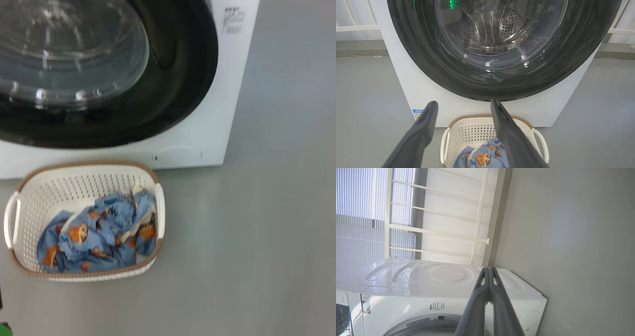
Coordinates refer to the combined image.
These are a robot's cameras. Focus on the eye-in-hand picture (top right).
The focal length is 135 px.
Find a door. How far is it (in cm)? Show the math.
Pixel: (566, 53)
Edge pixels: (402, 43), (599, 43)
Span in pixels = 599 - 402 = 197 px
True span ~ 43.4 cm
Distance = focal length * true span / span in pixels = 135 * 43.4 / 197 = 29.7 cm
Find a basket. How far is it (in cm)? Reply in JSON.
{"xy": [470, 129], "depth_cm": 48.2}
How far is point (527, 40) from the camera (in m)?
0.36
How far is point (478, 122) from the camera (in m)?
0.47
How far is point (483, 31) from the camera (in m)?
0.36
